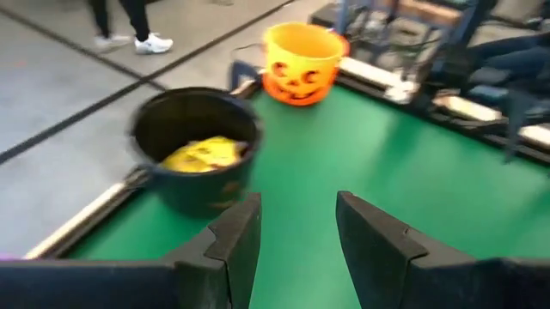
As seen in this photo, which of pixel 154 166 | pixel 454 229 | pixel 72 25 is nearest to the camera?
pixel 154 166

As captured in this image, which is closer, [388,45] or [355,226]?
[355,226]

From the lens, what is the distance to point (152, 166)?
12.18 inches

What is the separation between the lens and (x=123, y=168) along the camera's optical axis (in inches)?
59.25

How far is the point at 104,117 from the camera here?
176.0cm

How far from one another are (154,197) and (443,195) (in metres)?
0.511

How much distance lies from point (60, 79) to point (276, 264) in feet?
7.593

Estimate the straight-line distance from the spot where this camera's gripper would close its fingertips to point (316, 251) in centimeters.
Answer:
32.7

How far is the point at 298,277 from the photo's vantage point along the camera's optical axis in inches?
14.95

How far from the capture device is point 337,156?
1.817 ft

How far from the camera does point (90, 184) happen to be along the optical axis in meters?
1.410

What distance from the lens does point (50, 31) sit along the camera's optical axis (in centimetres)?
240.1

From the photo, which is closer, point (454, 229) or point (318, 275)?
point (318, 275)

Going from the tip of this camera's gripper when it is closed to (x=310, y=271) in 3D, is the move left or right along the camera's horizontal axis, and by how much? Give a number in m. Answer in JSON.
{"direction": "right", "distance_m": 0.037}

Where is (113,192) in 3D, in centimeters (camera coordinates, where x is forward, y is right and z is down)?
(41.4, -24.5, 5.4)

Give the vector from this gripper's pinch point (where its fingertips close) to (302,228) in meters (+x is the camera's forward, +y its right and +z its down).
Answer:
(0.324, 0.031, 0.093)

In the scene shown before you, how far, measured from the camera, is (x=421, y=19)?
1.448 meters

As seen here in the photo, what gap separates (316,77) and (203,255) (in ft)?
1.828

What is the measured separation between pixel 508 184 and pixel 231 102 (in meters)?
0.574

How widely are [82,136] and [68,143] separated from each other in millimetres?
79

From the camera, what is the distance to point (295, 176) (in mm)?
504

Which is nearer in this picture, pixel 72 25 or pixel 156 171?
pixel 156 171

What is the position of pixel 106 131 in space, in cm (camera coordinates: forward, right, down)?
(167.4, -102.8, -15.3)

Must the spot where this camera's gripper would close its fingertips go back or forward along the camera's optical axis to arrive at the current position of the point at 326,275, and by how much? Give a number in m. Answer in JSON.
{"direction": "forward", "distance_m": 0.277}

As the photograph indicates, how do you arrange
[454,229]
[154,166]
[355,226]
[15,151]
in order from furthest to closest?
[15,151] > [454,229] > [154,166] > [355,226]

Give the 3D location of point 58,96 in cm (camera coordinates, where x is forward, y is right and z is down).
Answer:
(183.8, -145.5, -40.4)

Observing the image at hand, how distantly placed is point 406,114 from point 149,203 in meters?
0.607
